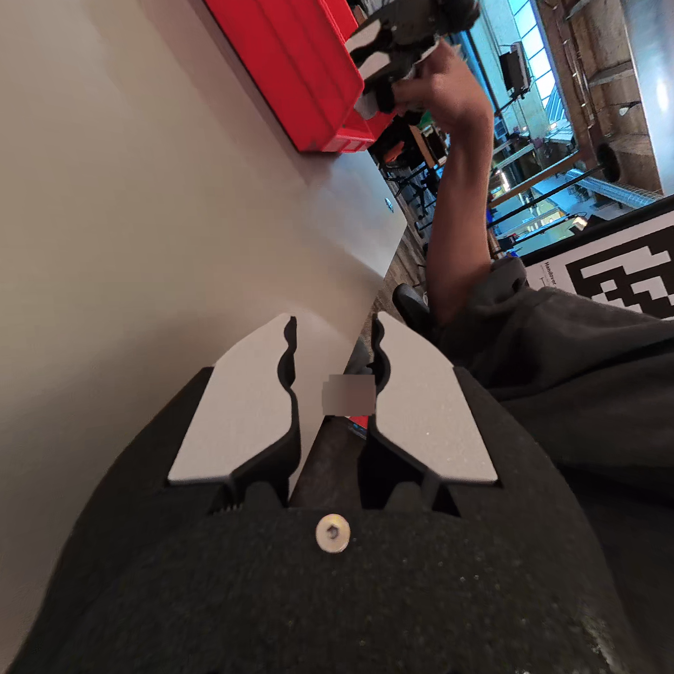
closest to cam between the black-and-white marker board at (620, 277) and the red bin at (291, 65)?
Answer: The red bin.
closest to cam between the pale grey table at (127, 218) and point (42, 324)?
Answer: Point (42, 324).
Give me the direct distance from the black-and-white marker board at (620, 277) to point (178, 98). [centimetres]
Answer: 72.0 centimetres.
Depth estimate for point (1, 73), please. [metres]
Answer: 0.136 metres.
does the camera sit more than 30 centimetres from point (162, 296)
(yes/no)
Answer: No.
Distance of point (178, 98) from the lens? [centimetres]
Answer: 22.4 centimetres.
